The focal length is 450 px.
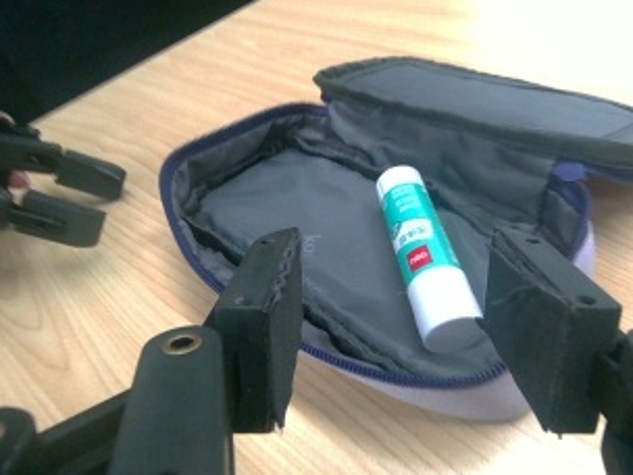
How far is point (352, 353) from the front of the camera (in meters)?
0.187

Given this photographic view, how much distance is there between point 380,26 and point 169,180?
28.5cm

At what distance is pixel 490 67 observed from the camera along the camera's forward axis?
33.7 centimetres

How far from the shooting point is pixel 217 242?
246 mm

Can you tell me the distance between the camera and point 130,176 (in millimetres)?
347

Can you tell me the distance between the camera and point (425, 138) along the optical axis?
0.819ft

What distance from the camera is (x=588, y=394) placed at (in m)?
0.069

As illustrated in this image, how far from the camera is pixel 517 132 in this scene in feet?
0.674

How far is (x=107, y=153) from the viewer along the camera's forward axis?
1.248ft

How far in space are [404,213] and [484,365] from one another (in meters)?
0.076

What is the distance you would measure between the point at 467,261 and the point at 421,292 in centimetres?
4.4

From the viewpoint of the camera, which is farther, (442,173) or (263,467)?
(442,173)

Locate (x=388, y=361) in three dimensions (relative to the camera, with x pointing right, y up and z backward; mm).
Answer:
(29, -50, -180)

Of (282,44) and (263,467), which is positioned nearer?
(263,467)

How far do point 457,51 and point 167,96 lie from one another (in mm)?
261

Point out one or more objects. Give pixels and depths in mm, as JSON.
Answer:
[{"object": "open pencil case", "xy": [261, 209], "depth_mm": 264}]

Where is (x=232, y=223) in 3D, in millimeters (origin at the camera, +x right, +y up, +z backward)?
(-46, 8, -257)

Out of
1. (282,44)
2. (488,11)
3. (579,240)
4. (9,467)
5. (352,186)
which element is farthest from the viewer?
(282,44)
